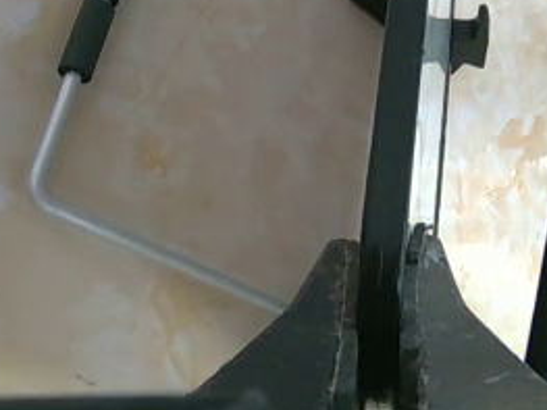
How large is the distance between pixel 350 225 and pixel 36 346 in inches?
5.15

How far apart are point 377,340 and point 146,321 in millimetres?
161

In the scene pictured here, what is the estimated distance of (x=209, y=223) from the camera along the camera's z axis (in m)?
0.278

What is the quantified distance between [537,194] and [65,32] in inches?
10.10

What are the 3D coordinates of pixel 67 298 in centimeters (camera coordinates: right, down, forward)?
(-5.8, 2.6, 24.2)

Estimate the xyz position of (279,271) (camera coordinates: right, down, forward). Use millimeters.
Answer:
(3, 23, 293)

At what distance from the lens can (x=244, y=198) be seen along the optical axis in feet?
0.947

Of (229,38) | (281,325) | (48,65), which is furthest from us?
(229,38)

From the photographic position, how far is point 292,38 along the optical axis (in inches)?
12.56

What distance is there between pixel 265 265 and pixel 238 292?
0.054 ft

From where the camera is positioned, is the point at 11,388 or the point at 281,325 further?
the point at 11,388

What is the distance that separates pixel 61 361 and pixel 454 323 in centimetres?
16.1

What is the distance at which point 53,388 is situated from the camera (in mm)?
235

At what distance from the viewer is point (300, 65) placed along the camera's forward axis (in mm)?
319

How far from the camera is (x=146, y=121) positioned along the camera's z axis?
0.886ft

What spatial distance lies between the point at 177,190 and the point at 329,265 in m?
0.150

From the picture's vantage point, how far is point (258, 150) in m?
0.297

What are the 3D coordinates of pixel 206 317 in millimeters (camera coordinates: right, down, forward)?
(-21, 36, 270)

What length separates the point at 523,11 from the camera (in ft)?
1.437

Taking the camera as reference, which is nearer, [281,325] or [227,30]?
[281,325]

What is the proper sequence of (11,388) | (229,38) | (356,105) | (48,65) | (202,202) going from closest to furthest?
1. (11,388)
2. (48,65)
3. (202,202)
4. (229,38)
5. (356,105)

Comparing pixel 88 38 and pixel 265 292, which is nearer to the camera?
pixel 88 38

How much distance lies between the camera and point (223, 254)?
279 mm
